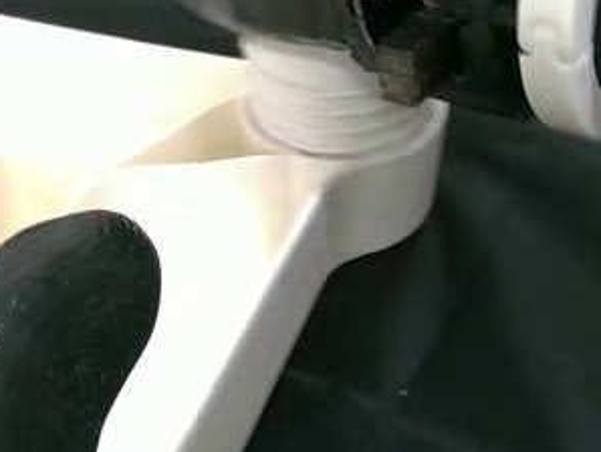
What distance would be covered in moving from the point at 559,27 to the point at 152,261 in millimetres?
64

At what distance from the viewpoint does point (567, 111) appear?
120 mm

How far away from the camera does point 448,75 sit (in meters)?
0.136

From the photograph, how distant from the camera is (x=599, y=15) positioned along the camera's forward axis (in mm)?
112

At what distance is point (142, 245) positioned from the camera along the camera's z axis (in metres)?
0.098

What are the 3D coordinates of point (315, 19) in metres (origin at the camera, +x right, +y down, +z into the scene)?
(0.003, -0.036, 0.139)

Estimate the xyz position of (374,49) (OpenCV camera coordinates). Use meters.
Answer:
(0.012, -0.029, 0.133)

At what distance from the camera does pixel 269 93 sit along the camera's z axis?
0.590ft

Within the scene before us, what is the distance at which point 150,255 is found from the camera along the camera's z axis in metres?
0.100

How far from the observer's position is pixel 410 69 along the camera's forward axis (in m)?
0.129

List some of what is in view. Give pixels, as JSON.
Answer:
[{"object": "threaded socket", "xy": [337, 118]}]

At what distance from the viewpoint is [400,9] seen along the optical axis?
13.4 cm
